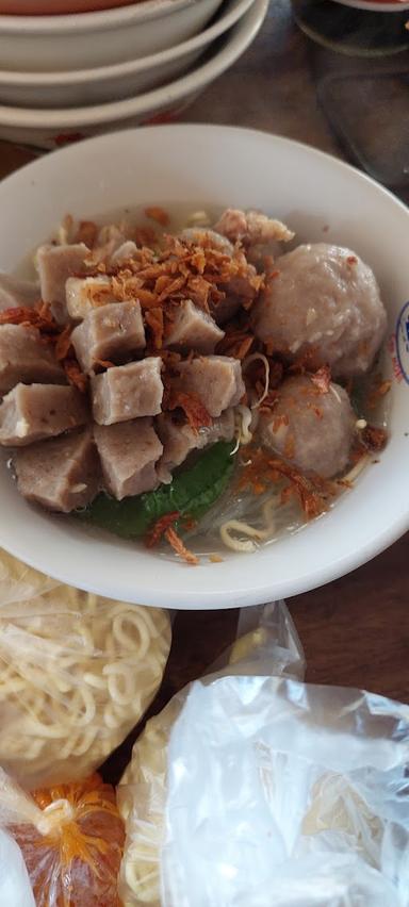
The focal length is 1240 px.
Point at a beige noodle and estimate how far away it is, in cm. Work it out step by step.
Pixel: (249, 530)
Opposite edges: (226, 545), (278, 505)
Size in pixels = √((278 − 226)² + (545 − 505)²) = 66 px
Real size ≈ 2.6 cm
Depth = focal length × real size ÷ size in pixels = 1240 × 2.6 ÷ 66 = 48.8 cm
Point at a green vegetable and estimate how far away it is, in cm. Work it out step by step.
Pixel: (166, 497)
Opposite edges: (95, 525), (233, 466)
Size in pixels = √((233 − 95)² + (525 − 466)²) = 150 px
Real size ≈ 5.8 cm
Depth = focal length × real size ÷ size in pixels = 1240 × 5.8 ÷ 150 = 47.9 cm
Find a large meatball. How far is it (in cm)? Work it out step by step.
Pixel: (323, 309)
Opposite edges: (275, 269), (376, 351)
Size in pixels = √((376 − 275)² + (351 − 269)²) = 130 px
Real size ≈ 5.0 cm
Depth = focal length × real size ÷ size in pixels = 1240 × 5.0 ÷ 130 = 47.7 cm
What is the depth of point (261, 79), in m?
0.578
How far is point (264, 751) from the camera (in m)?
0.465
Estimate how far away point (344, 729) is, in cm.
47.3
